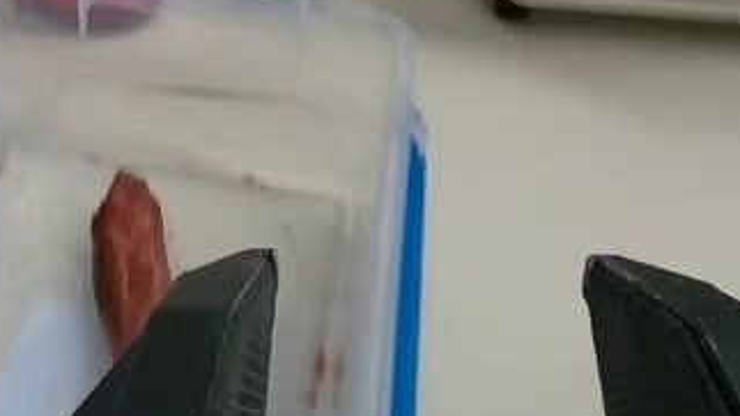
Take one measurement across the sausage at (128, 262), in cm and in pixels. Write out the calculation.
True span ≈ 2.0 cm
Edge pixels: (93, 268), (166, 257)
Apparent span = √((166 − 93)² + (268 − 257)²) = 74 px
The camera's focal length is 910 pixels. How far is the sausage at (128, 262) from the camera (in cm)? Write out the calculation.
Distance from the camera = focal length × true span / apparent span = 910 × 2.0 / 74 = 24.6 cm
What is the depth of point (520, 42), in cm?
39.1
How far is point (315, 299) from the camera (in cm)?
25.9
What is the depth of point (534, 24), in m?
0.405
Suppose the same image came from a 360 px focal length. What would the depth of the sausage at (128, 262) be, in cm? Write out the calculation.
Distance from the camera = focal length × true span / apparent span = 360 × 2.0 / 74 = 9.7 cm
